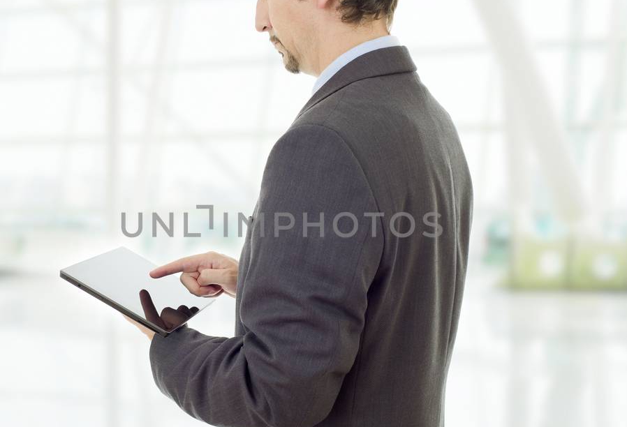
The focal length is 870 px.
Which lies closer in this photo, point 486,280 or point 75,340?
point 75,340

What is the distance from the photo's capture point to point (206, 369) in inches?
50.3

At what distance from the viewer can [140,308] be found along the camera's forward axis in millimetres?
1393

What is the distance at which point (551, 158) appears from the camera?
12085 millimetres

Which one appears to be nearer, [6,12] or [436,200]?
[436,200]

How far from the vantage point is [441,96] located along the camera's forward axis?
17655 mm

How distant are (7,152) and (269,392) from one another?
770 inches

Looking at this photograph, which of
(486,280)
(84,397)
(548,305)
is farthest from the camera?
(486,280)

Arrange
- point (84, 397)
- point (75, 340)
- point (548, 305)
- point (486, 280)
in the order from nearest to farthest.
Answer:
point (84, 397) < point (75, 340) < point (548, 305) < point (486, 280)

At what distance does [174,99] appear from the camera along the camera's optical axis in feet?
63.5

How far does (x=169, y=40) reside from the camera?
63.6 feet

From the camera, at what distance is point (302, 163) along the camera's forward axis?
1.21 m

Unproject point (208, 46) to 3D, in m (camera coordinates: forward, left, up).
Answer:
(19.29, 2.35, 3.73)

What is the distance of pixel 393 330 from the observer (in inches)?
52.7

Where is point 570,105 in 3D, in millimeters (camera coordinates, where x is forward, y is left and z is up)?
(15334, -4485, 1883)

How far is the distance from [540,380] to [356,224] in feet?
18.5

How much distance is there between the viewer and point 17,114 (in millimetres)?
19565

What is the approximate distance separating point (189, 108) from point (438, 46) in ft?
18.4

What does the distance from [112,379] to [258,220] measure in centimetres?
549

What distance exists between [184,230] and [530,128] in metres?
9.30

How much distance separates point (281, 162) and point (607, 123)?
14.7 m

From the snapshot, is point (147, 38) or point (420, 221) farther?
point (147, 38)

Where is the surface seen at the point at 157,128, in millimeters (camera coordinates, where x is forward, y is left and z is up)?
(19410, 3520, 1928)
